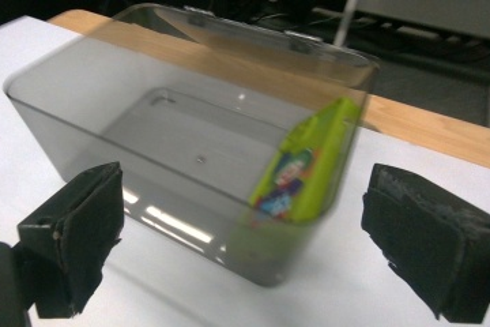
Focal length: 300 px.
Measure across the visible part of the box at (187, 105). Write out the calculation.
True size ≈ 19.6 cm
Opposite edges: (131, 217), (231, 22)
Size in pixels = √((231 − 131)² + (217 − 22)²) = 219 px
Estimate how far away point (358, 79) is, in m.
0.242
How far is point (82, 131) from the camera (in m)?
0.179
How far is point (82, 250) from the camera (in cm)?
6.9
